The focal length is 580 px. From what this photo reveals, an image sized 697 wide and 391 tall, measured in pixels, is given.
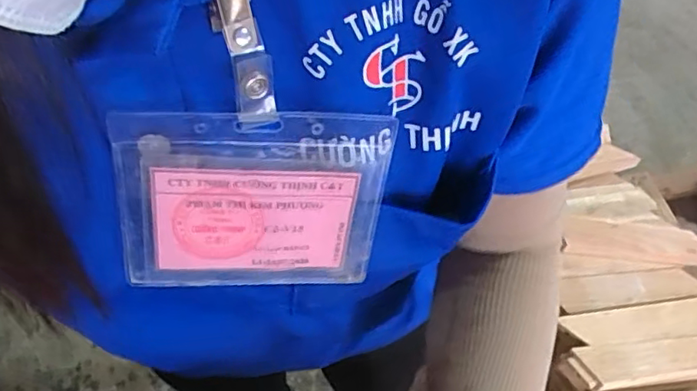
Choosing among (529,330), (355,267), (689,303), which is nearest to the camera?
(355,267)

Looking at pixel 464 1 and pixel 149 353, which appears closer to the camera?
pixel 464 1

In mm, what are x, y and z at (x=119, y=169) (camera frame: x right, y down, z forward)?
(-82, -9, 208)

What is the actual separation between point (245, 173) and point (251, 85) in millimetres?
39

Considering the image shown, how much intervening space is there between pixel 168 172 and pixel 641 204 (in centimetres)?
108.9

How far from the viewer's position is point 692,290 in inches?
39.93

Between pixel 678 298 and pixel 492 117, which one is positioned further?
pixel 678 298

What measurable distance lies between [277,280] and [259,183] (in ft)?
0.175

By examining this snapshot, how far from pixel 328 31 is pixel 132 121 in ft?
0.242

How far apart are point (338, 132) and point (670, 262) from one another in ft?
3.233

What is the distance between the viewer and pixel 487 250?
357mm

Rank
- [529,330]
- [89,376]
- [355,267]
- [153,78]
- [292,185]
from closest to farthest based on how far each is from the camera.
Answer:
1. [153,78]
2. [292,185]
3. [355,267]
4. [529,330]
5. [89,376]

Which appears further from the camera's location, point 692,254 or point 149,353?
point 692,254

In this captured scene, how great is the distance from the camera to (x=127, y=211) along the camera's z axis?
0.220m

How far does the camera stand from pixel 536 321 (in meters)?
0.333

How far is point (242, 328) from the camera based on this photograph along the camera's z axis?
33.5 centimetres

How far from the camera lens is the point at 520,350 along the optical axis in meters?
0.330

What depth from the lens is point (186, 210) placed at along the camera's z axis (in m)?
0.223

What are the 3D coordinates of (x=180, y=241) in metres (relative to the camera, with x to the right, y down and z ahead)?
(-0.067, 0.018, 0.230)

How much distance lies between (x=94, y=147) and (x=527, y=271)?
24.6cm

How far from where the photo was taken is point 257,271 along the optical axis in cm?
24.8

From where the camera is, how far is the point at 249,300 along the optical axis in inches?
11.10

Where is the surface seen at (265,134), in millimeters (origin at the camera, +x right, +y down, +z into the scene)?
(-30, -22, 209)
